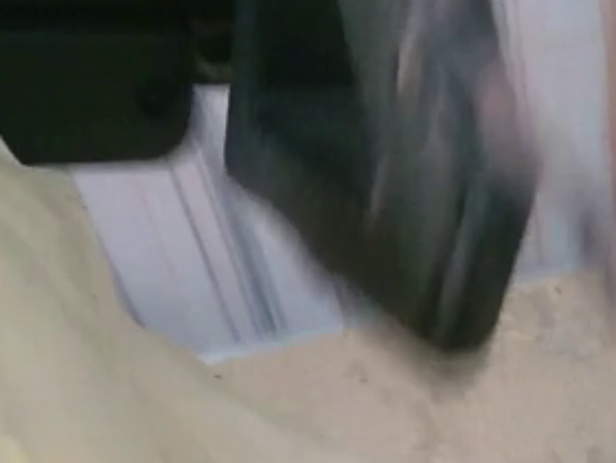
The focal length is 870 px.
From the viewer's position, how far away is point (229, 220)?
67.1 cm

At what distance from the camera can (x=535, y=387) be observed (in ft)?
1.833

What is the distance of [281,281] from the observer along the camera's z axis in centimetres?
70.8

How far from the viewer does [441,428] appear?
547 mm

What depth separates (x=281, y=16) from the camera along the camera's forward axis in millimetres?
121

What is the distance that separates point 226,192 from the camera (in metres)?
0.657

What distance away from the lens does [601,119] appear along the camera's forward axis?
2.160 feet

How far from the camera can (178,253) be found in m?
0.683

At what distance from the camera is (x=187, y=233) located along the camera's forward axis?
0.674 meters
